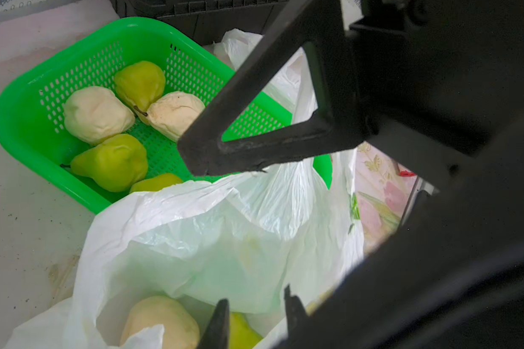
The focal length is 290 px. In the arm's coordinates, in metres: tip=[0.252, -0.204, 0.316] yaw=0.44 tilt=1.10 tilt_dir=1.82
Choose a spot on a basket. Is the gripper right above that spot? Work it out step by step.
Basket: pixel (16, 115)
Where the gripper would land: (169, 347)
Gap right in the picture ≈ -0.201 m
Gap up in the picture ≈ 0.193 m
Picture right, in the arm's axes = (cos(yaw), sin(yaw)) = (cos(0.44), sin(0.44)) = (0.905, 0.426)
Picture up, in the arm's axes = (-sin(yaw), cos(yaw)) = (-0.426, 0.905)
Move = gap right × picture right + gap up × picture up = -0.201 × (0.905, 0.426) + 0.193 × (-0.426, 0.905) = (-0.264, 0.089) m
New position = tip + move = (0.252, -0.204) + (-0.264, 0.089) = (-0.012, -0.115) m
Distance to move = √((-0.264)² + 0.089²) = 0.279 m
Lined up (within 0.02 m)? 0.279 ≥ 0.02, so no
